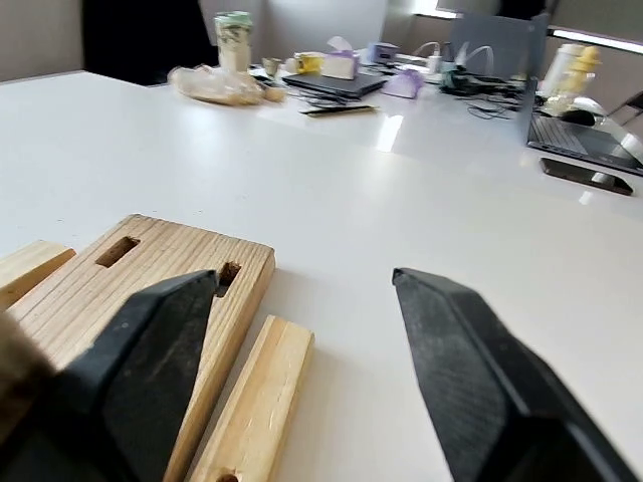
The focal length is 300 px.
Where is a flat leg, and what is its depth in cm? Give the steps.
Location: (256, 403)
Edge pixels: (229, 396), (286, 425)
Size in pixels = √((286 - 229)² + (425 - 396)²) = 64 px
Actual size ≈ 3.1 cm
Depth = focal length · actual size / size in pixels = 300 · 3.1 / 64 = 14.5 cm
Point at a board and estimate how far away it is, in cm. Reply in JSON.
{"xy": [122, 286], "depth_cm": 18.4}
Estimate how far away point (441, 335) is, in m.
0.071
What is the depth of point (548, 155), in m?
0.576
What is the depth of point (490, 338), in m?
0.059
